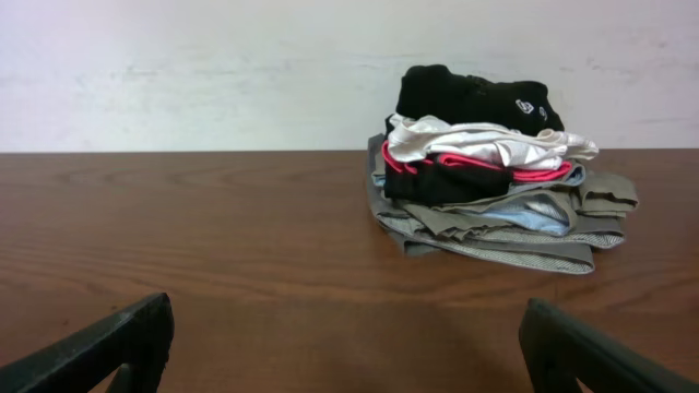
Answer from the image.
Query: Roughly how far is the spot at (332, 290) from the spot at (241, 128) in the actual scene?
A) 39.3 centimetres B) 11.1 centimetres C) 16.9 centimetres D) 25.8 centimetres
Result: A
Query: From the camera's point of view, how much farther is the spot at (241, 128) than the spot at (458, 213)?
A) 44.9 centimetres B) 25.2 centimetres
Result: B
Query: i need the depth for the spot at (668, 120)
A) 84.2 centimetres B) 36.1 centimetres C) 55.1 centimetres
Result: C
Query: Depth check: which is nearer the camera, the spot at (213, 179) or the spot at (332, 290)?
A) the spot at (332, 290) B) the spot at (213, 179)
Result: A
Query: What distance separates the spot at (567, 111) from the camera?
A) 31.8 centimetres B) 56.1 centimetres
Result: B
